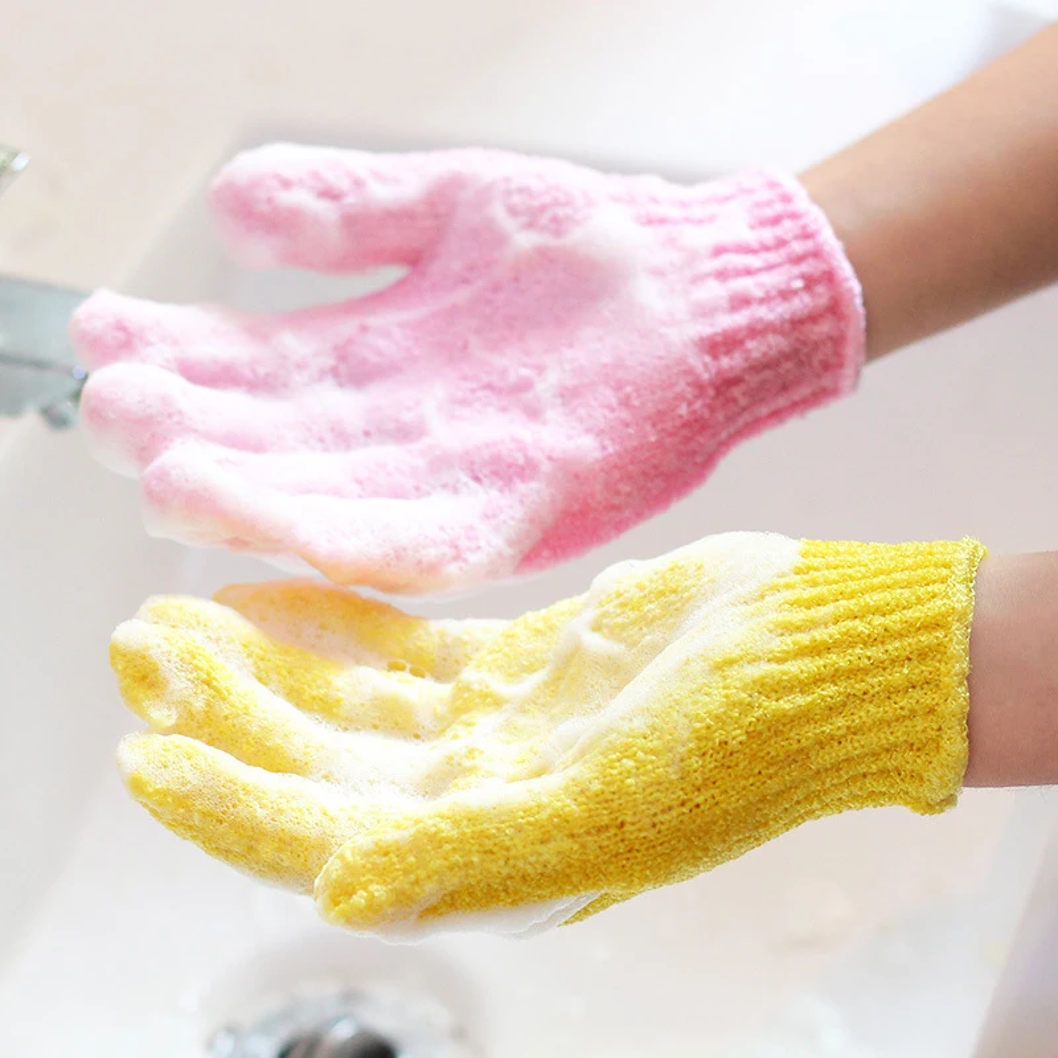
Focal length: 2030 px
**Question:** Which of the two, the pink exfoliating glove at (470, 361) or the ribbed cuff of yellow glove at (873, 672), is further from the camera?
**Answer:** The pink exfoliating glove is further away.

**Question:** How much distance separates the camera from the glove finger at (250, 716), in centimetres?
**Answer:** Somewhere near 43.7 cm.

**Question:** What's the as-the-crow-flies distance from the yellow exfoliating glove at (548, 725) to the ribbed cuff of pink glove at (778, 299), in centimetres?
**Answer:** My estimate is 13.9 cm.

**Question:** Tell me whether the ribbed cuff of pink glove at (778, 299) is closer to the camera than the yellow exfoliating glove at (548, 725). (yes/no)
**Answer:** no

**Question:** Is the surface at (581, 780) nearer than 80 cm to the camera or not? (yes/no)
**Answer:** yes

